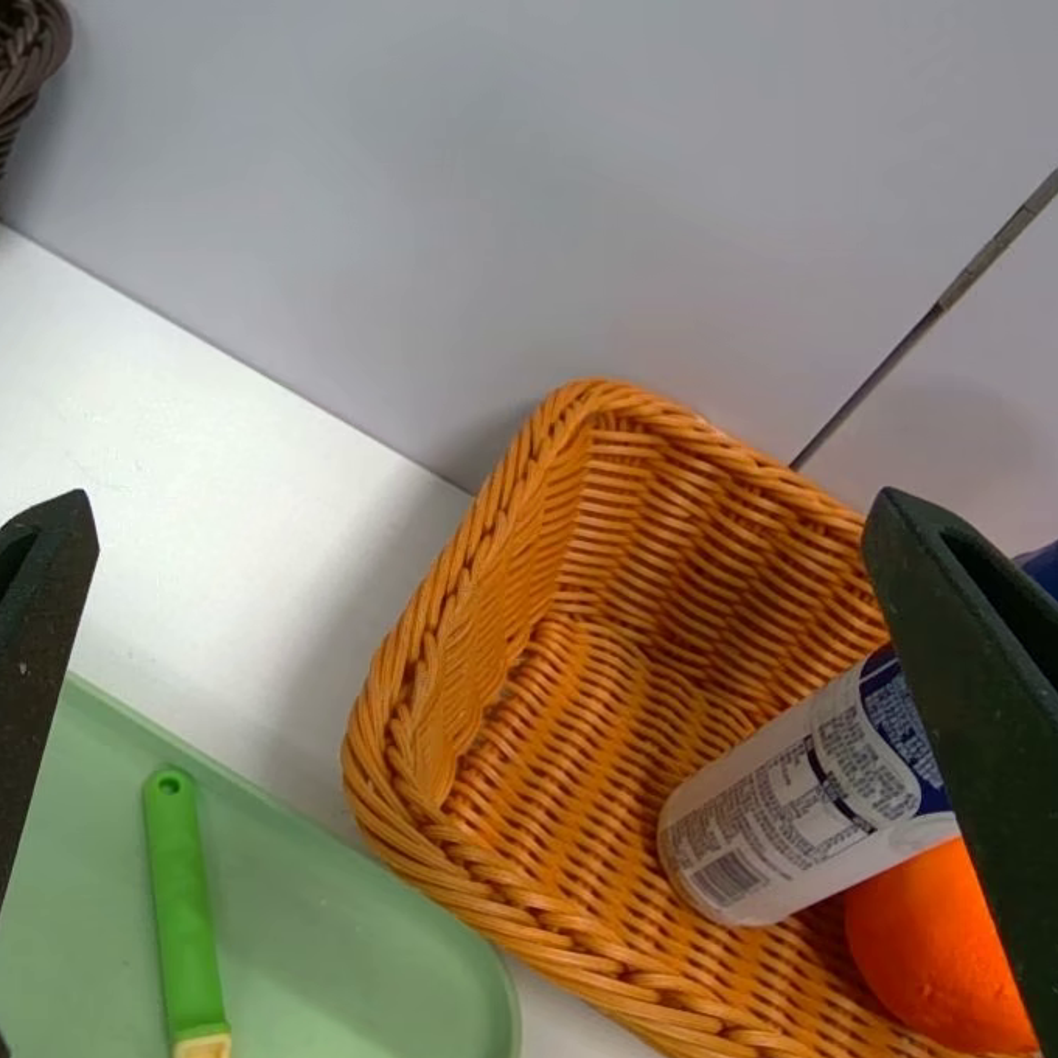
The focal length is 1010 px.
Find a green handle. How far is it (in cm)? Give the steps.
Position in the image: (184, 918)
Edges: (163, 770), (198, 1034)
Apparent size = √((198 - 163)² + (1034 - 770)²) = 266 px
Physical size ≈ 7.6 cm
Distance from the camera = focal length · physical size / apparent size = 1010 · 7.6 / 266 = 28.9 cm
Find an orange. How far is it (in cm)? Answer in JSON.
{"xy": [929, 957], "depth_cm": 28.3}
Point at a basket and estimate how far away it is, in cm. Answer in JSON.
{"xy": [639, 608], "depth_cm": 37.7}
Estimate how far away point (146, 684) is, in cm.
32.7
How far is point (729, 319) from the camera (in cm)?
31.9
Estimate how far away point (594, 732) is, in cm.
35.3
